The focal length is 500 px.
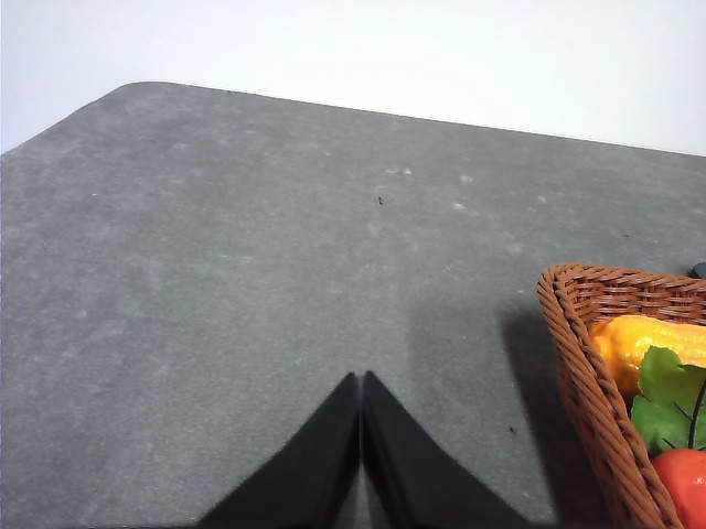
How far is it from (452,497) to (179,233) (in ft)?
1.180

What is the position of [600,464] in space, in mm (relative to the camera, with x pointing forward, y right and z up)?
(215, 99, -86)

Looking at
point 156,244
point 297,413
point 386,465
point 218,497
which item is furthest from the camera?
point 156,244

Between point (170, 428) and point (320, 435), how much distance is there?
18.2 cm

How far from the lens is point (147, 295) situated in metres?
0.324

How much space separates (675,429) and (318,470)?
0.683 ft

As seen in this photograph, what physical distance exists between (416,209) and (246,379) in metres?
0.261

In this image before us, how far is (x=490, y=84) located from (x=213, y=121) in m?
0.377

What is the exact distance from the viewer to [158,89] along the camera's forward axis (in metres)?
0.697

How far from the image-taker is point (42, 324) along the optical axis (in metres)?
0.291

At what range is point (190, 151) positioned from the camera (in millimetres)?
524

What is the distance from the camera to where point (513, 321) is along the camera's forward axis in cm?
35.6

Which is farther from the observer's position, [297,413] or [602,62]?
[602,62]

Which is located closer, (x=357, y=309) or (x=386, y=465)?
(x=386, y=465)

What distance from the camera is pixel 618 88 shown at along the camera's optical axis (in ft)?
2.304

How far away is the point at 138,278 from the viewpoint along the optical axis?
0.338 m

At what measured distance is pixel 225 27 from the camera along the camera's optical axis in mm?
661

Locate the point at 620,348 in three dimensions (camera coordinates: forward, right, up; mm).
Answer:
(256, 129, -43)

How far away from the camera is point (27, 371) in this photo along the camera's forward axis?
0.262 meters

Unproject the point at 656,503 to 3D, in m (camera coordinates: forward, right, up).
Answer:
(0.170, 0.098, -0.081)

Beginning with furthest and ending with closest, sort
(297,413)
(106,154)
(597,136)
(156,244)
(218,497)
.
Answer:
(597,136) > (106,154) > (156,244) > (297,413) > (218,497)

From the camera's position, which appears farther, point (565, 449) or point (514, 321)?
point (514, 321)

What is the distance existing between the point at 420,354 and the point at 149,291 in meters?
0.180
